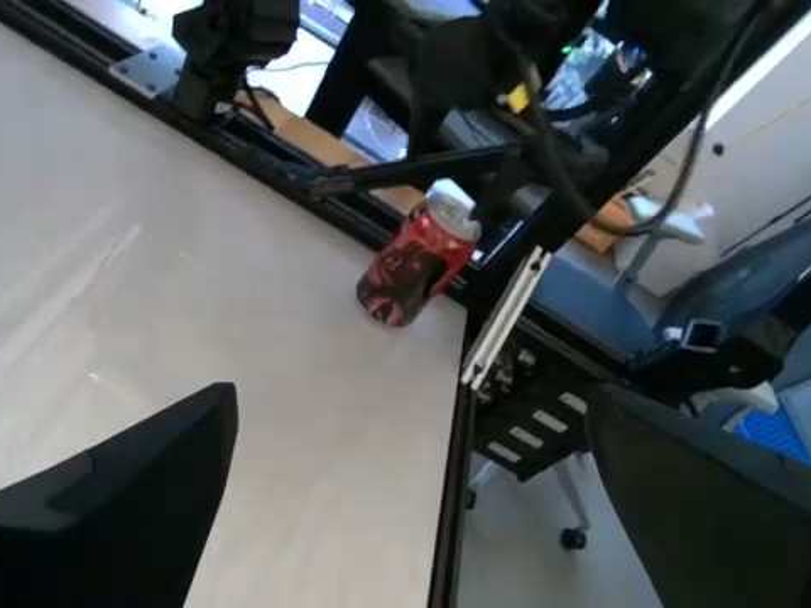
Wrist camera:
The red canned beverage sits 36 cm from the gripper's fingertips.
